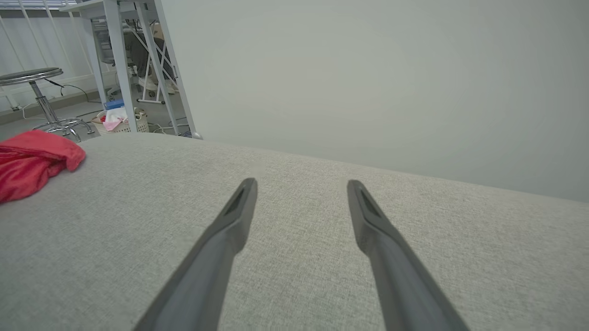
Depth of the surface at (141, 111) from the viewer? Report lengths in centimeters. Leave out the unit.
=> 135.3
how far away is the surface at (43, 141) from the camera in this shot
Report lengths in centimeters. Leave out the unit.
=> 30.5
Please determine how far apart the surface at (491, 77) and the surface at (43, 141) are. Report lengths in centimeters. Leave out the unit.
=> 71.3
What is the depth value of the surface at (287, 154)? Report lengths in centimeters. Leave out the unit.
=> 36.3
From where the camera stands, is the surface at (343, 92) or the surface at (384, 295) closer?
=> surface at (384, 295)
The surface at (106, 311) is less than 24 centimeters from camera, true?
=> Yep.
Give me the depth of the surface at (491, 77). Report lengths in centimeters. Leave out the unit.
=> 37.8
